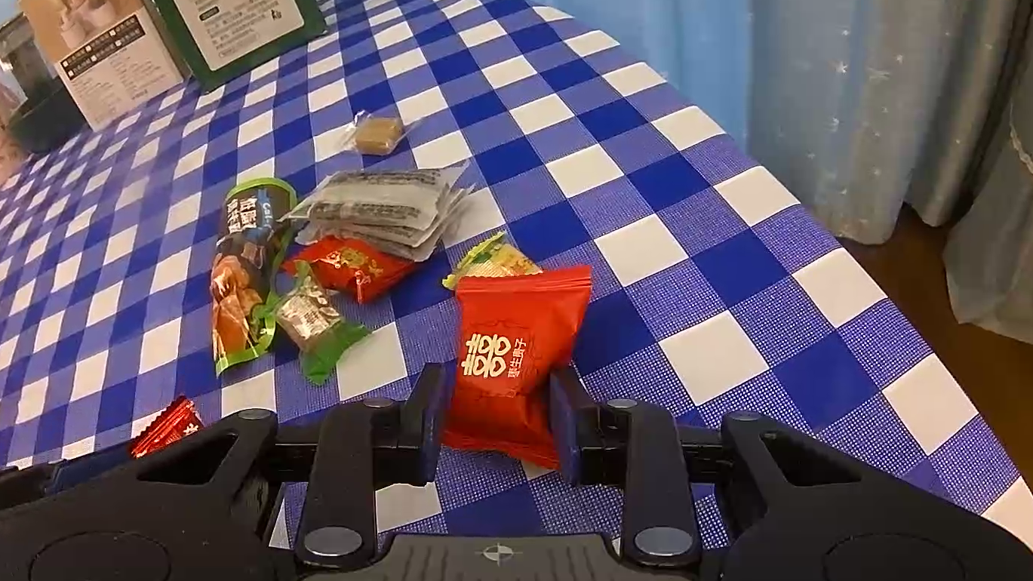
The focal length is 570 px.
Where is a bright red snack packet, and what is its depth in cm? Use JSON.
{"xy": [518, 322], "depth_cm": 15.5}
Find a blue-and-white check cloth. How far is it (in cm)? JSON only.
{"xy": [69, 295], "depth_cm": 30.1}
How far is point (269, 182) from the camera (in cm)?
28.7
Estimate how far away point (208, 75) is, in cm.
44.3
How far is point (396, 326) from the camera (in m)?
0.222
